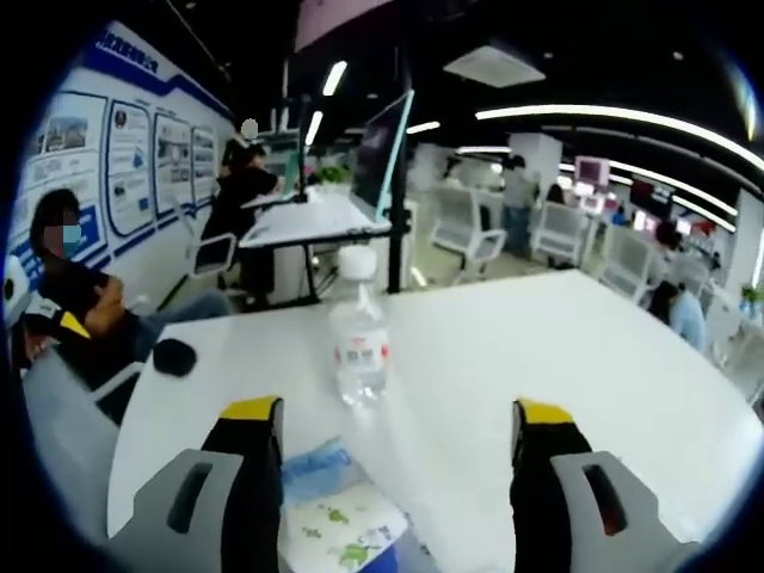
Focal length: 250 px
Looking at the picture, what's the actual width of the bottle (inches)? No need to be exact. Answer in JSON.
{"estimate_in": 2}
